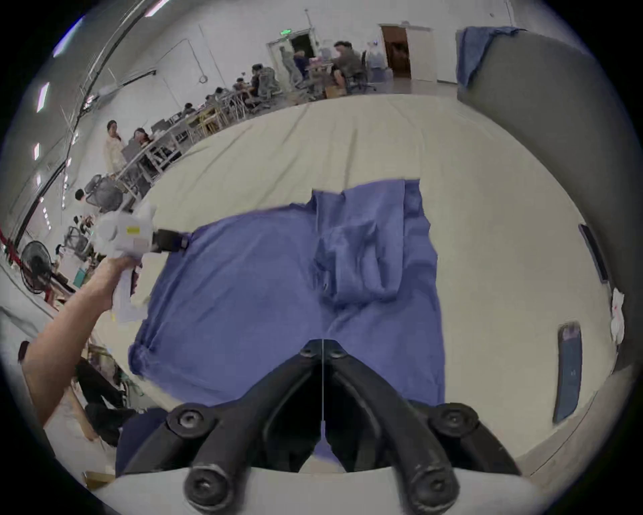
Prompt: From where the camera stands, is the spot at pixel [241, 391] or the spot at pixel [229, 204] closer? Answer in JSON.
Response: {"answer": "spot at pixel [241, 391]"}

Prompt: From where the camera stands, is the spot at pixel [374, 137] or the spot at pixel [259, 366] closer? Answer in JSON.
Response: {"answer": "spot at pixel [259, 366]"}

Prompt: From where the camera stands, is the spot at pixel [361, 249] or the spot at pixel [443, 148] closer? Answer in JSON.
Response: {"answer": "spot at pixel [361, 249]"}

Prompt: Say how far the spot at pixel [173, 355] is from the spot at pixel [361, 249]. Give it in inches. A rough figure will do. Answer in JSON.
Response: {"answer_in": 14}

